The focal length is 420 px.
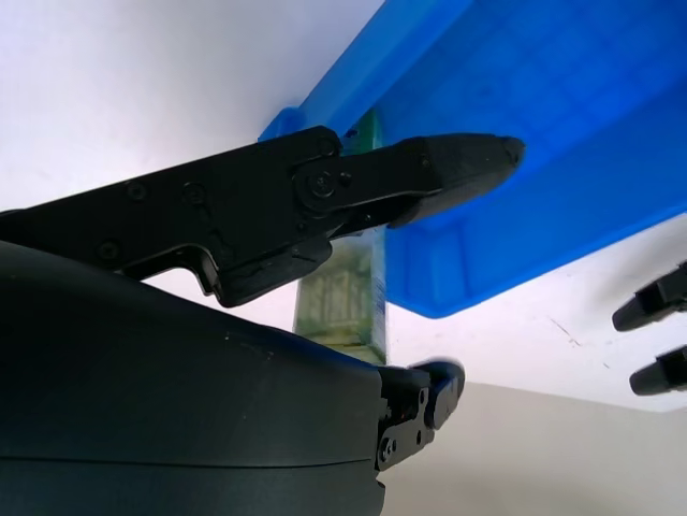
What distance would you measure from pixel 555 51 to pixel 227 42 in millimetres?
164

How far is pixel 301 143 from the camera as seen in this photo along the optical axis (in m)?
0.088

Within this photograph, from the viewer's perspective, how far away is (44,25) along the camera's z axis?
201 millimetres

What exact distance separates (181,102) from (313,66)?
0.079m

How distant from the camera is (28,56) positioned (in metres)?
0.214

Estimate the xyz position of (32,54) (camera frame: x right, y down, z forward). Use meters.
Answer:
(-0.163, -0.104, 0.213)

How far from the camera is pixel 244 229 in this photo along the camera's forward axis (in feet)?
0.259

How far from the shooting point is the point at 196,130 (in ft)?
0.823

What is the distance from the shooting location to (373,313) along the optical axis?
0.162 meters

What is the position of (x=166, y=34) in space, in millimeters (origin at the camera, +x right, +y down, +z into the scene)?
(-92, -111, 207)

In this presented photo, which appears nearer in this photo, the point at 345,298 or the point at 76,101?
the point at 345,298

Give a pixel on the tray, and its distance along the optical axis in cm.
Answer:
[558,139], 25.0 cm

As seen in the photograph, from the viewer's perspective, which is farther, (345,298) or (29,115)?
(29,115)

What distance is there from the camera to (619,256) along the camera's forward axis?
344mm

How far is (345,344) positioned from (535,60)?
0.563 feet

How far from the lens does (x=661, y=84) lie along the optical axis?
0.727ft

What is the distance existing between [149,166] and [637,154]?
0.960 feet

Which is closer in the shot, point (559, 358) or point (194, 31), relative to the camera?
point (194, 31)

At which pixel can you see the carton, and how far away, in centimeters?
(340,295), 17.1 centimeters
